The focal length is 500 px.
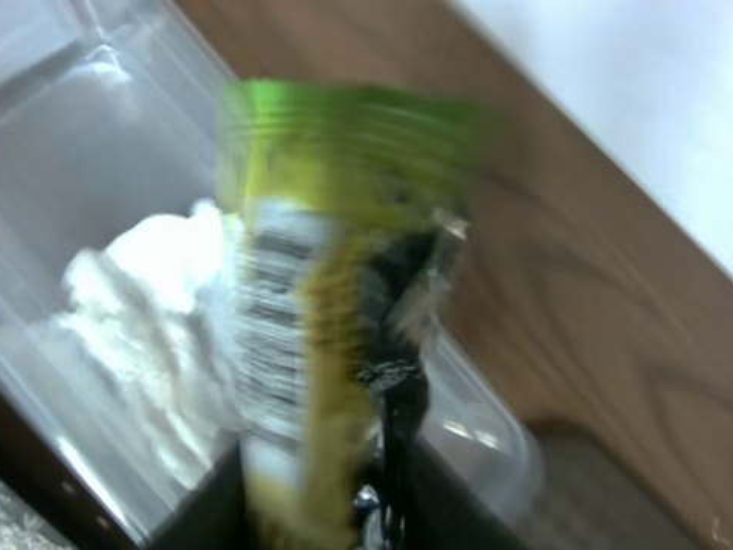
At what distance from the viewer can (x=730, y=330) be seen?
14.67 inches

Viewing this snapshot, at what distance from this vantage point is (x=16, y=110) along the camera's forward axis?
0.266 meters

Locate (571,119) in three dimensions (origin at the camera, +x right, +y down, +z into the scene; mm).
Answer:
(148, -113, 373)

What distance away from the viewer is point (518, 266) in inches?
13.36

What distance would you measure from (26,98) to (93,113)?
0.121ft

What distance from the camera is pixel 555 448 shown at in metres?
0.319

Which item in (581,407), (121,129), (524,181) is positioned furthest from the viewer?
(524,181)

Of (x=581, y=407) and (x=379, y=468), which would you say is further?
(x=581, y=407)

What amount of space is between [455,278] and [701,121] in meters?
0.172

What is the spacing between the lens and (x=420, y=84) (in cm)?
34.6

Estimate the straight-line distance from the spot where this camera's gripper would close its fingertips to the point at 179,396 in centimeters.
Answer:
18.3

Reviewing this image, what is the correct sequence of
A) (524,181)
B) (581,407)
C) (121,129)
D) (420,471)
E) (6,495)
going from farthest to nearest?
(524,181), (581,407), (121,129), (6,495), (420,471)

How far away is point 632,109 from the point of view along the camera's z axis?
33.7cm

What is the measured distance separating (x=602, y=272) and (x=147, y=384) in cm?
30.1

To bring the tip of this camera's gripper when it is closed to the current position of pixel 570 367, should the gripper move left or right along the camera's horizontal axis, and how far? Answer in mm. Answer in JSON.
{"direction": "right", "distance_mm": 141}

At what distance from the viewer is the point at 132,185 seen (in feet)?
0.915

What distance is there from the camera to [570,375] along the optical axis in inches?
13.16

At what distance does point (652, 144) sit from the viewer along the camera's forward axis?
1.134 ft

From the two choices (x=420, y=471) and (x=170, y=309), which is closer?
(x=420, y=471)

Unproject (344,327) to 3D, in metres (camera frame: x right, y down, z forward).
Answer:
(-0.004, 0.008, 0.076)

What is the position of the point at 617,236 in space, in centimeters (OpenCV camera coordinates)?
(17.6, -2.7, 36.4)

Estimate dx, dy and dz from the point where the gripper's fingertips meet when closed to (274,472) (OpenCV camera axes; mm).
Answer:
(-5, -3, -18)

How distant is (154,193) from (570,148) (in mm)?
286

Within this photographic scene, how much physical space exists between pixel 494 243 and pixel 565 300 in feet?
0.203

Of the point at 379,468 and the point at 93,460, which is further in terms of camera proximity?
the point at 93,460

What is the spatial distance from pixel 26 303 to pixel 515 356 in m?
0.291

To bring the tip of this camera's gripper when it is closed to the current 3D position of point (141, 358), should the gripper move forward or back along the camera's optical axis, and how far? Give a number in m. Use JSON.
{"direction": "forward", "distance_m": 0.153}
